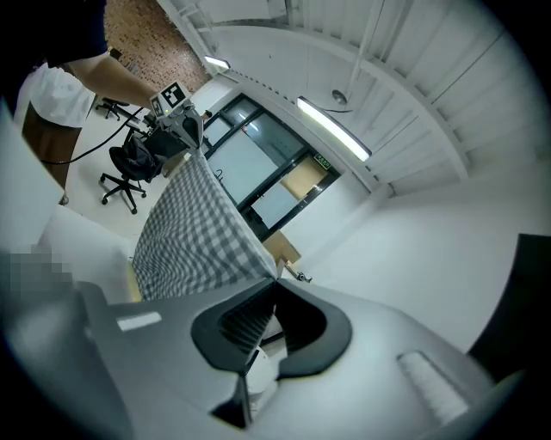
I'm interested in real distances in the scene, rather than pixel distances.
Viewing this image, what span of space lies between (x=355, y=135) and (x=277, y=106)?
1.780 metres

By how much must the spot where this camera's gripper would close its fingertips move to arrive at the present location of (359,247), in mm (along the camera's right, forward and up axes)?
(1016, 1305, -339)

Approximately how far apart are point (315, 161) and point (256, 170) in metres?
1.288

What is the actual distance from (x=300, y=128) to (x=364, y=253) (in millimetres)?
2551

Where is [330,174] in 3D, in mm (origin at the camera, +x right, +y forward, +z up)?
(1101, 2515, 853)

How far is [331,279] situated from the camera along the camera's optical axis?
128.8cm

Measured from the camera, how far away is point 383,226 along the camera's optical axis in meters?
1.320

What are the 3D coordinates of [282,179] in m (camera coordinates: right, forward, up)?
(0.124, 2.672, 0.758)

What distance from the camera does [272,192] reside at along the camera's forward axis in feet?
8.839

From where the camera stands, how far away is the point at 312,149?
253.2 cm

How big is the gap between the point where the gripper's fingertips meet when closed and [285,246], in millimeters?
2175

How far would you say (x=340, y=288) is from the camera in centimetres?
105.8

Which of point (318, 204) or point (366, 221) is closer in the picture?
point (366, 221)

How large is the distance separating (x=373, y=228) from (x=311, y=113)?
1.727 m

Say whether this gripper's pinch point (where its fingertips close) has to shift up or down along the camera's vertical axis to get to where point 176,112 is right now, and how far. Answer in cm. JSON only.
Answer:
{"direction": "up", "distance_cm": 31.9}

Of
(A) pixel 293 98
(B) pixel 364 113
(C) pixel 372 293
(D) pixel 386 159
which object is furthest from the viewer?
(A) pixel 293 98

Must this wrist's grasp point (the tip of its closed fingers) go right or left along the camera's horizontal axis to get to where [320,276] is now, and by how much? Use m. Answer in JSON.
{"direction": "right", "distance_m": 0.567}

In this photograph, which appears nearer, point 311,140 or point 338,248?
point 338,248

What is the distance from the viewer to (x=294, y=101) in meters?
2.090

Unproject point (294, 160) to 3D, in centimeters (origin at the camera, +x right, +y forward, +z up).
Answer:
(37.9, 261.3, 116.3)

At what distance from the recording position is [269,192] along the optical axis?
2.702 meters

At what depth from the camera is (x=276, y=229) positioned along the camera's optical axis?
2633mm

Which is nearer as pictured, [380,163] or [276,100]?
[380,163]

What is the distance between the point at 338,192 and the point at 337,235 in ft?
2.604

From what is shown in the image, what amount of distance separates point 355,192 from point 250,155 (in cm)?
232.7

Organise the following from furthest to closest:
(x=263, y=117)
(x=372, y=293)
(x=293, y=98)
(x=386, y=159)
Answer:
(x=263, y=117)
(x=293, y=98)
(x=386, y=159)
(x=372, y=293)

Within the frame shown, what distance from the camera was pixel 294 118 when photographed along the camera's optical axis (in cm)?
224.0
